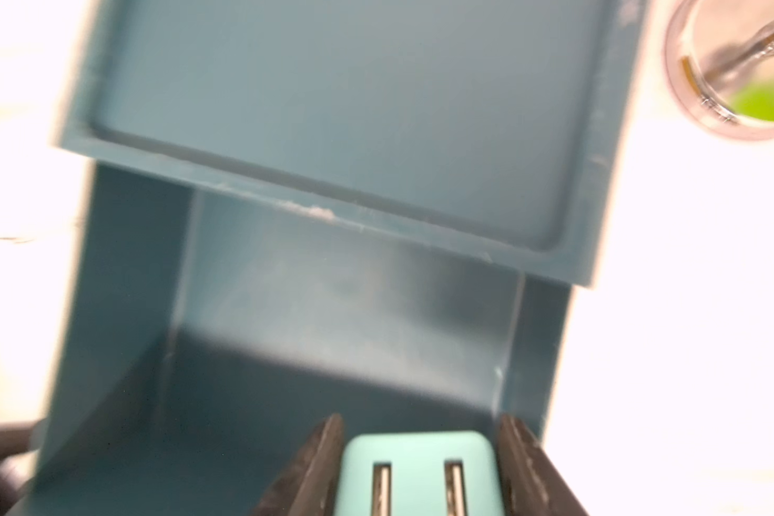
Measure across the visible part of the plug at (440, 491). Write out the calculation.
Actual span ≈ 3.4 cm
Opposite edges: (337, 491), (499, 491)
Apparent span = 499 − 337 = 162 px
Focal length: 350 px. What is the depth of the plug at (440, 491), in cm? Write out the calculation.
Distance = focal length × actual span ÷ apparent span = 350 × 3.4 ÷ 162 = 7.3 cm
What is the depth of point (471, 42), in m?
0.115
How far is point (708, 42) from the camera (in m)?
0.311
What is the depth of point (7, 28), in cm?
37.1
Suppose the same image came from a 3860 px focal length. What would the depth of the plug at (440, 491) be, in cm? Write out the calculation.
Distance = focal length × actual span ÷ apparent span = 3860 × 3.4 ÷ 162 = 81.0 cm
